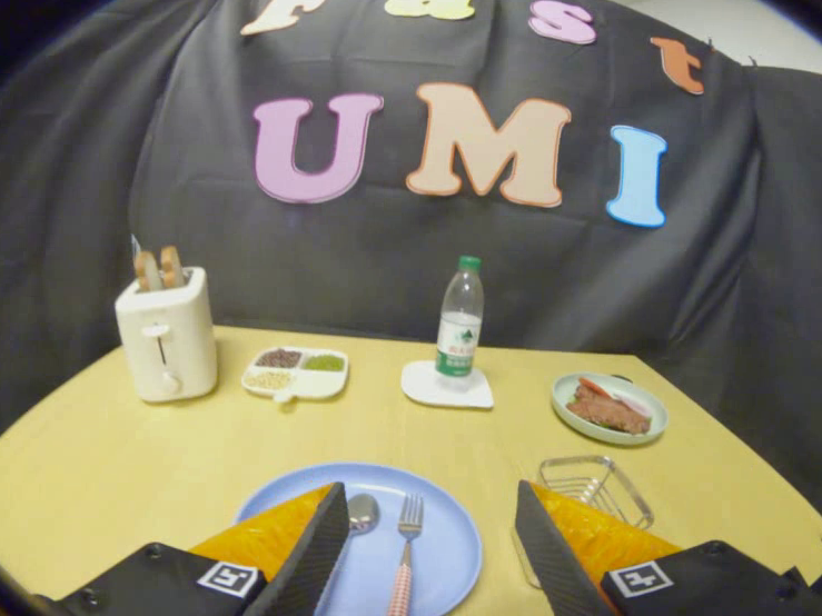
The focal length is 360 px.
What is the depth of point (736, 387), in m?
0.800
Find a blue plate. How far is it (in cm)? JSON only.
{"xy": [350, 613], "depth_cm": 19.1}
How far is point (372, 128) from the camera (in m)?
0.618
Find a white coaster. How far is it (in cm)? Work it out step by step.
Location: (439, 390)
Edges: (401, 380), (489, 386)
Size in the image = √((489 - 401)² + (386 - 380)²) = 88 px
Actual size ≈ 14.3 cm
Distance from the camera = focal length · actual size / size in the image = 360 · 14.3 / 88 = 58.5 cm
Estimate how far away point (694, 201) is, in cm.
71.7
